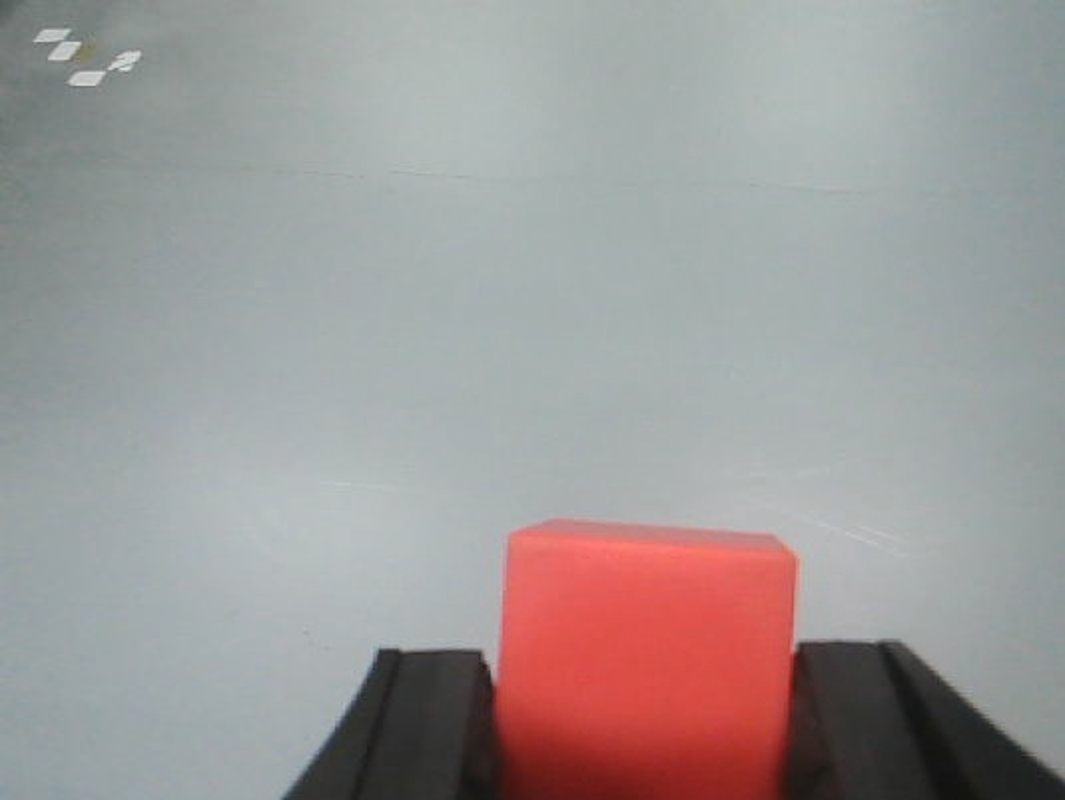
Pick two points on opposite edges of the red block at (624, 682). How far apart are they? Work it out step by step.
Real span ≈ 3.1 cm
Opposite edges: (499, 673), (788, 695)
Span in pixels = sqrt((788 - 499)^2 + (695 - 673)^2) = 290 px
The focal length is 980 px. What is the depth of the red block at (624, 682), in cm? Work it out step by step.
Distance = focal length * real span / span in pixels = 980 * 3.1 / 290 = 10.5 cm
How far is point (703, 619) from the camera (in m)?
0.104
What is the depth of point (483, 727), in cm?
10.1
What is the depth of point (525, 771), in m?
0.106
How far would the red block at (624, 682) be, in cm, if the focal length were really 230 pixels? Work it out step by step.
Distance = focal length * real span / span in pixels = 230 * 3.1 / 290 = 2.5 cm
